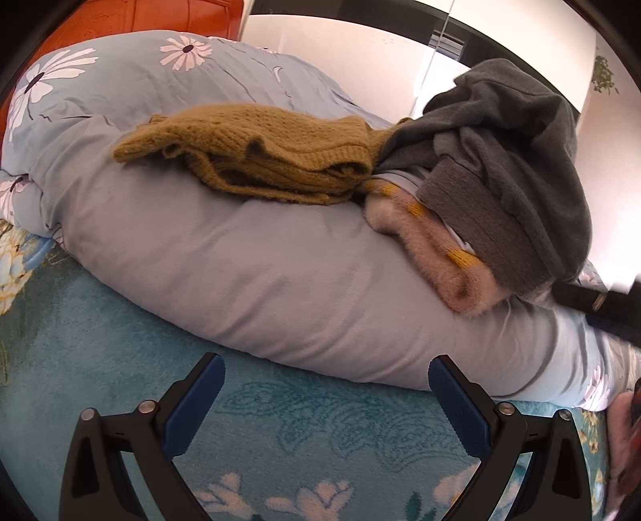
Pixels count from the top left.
1. Please determine whether the spot at pixel (115, 234) is closer to the camera than the spot at pixel (200, 191). (yes/no)
yes
2. Give an estimate of the distance between the spot at pixel (472, 302) and the spot at pixel (115, 234).
approximately 23.4 cm
3. Need depth of the spot at pixel (135, 238) from the camera.
approximately 12.1 cm
